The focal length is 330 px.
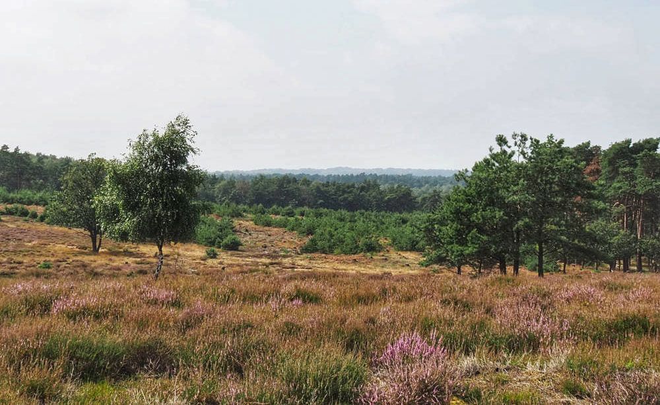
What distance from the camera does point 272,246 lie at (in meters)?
56.5

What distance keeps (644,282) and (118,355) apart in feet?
38.9

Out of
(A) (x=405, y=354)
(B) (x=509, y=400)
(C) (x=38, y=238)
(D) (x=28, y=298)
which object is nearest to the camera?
(B) (x=509, y=400)

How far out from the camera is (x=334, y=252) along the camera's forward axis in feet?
188

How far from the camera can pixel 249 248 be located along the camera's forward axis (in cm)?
5431

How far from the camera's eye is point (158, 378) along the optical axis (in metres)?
3.42

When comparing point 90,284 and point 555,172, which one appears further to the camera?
point 555,172

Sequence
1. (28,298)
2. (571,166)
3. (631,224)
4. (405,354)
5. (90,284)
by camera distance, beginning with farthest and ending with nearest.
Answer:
(631,224) > (571,166) > (90,284) > (28,298) > (405,354)

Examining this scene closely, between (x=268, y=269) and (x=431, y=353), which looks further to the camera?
(x=268, y=269)

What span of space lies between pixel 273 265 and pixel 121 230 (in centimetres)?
2151

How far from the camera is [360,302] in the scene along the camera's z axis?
647 centimetres

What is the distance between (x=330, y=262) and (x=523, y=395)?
4490cm

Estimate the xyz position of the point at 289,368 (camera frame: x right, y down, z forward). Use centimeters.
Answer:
(-38, 156, 313)

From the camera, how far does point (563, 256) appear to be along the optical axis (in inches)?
1005

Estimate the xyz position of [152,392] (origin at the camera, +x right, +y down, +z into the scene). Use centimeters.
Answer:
(-157, 168, 294)

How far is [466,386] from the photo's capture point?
10.2 feet

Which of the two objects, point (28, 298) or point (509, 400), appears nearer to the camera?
point (509, 400)

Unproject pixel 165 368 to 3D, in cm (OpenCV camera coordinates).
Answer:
(-179, 181, 362)

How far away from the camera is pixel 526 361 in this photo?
3.76 meters

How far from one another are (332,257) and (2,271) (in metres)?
37.3

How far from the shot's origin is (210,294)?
6.77 metres

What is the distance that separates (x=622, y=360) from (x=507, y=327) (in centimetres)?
130

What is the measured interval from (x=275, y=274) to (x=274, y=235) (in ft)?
173
